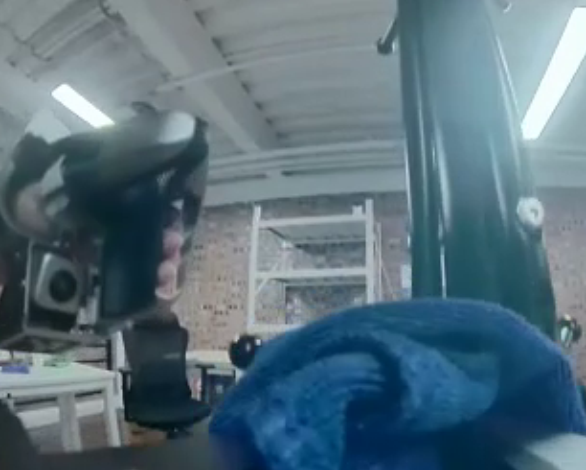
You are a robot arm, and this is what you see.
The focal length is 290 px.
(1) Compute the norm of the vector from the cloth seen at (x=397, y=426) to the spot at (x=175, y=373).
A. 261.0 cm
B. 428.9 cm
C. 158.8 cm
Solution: A
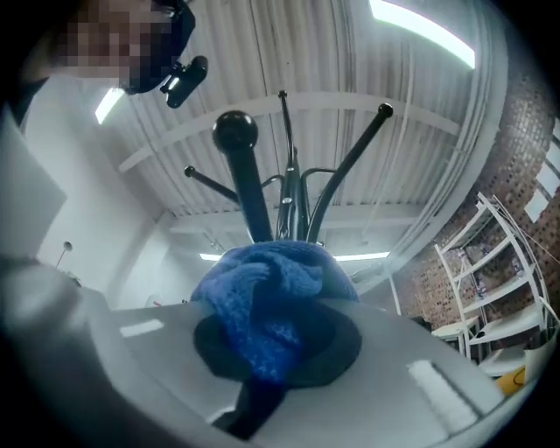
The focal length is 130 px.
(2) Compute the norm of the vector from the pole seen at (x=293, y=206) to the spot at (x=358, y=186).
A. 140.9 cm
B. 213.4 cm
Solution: B
